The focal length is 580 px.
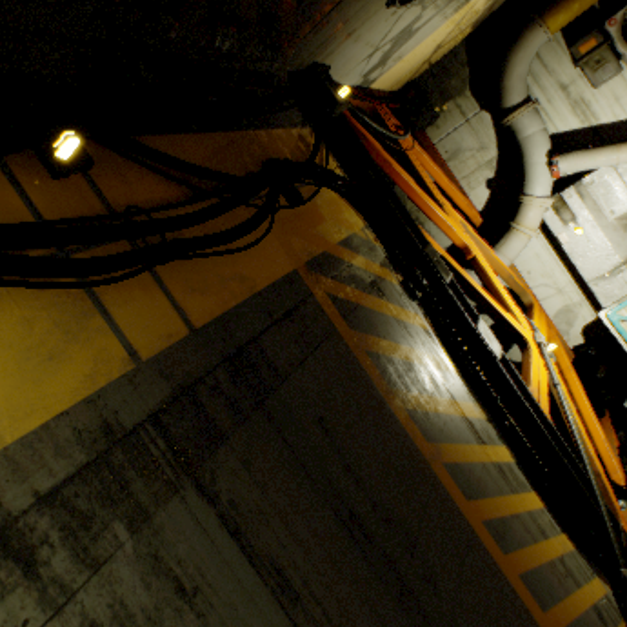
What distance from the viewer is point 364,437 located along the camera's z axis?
11.4ft

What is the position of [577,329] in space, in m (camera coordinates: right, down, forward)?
(4.78, 0.32, 11.28)

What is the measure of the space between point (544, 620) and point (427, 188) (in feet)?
20.2

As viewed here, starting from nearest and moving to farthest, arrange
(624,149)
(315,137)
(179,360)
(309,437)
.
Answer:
1. (179,360)
2. (309,437)
3. (315,137)
4. (624,149)

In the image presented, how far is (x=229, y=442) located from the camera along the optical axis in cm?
252

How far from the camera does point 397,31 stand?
7372 millimetres

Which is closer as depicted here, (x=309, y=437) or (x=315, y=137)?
(x=309, y=437)

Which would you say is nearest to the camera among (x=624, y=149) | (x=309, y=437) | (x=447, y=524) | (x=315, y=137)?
(x=309, y=437)

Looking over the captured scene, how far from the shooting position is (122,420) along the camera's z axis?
2.10m

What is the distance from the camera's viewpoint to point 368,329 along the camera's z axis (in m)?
4.33

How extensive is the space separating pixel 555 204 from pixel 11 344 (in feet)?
33.6

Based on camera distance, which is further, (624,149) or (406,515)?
(624,149)

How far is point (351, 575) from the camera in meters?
2.73

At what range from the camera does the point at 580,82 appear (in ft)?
33.2

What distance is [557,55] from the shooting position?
1013 centimetres

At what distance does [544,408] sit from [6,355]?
22.4 ft

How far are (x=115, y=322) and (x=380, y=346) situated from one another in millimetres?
2422

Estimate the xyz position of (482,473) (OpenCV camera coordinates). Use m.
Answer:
(1.29, 1.25, 4.67)

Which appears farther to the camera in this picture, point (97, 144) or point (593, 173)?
point (593, 173)

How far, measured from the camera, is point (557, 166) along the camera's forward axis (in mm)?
9897

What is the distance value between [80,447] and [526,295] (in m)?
10.1

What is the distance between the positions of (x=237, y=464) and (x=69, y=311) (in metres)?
0.95

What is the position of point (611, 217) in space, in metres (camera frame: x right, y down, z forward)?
(4.90, -1.60, 10.29)
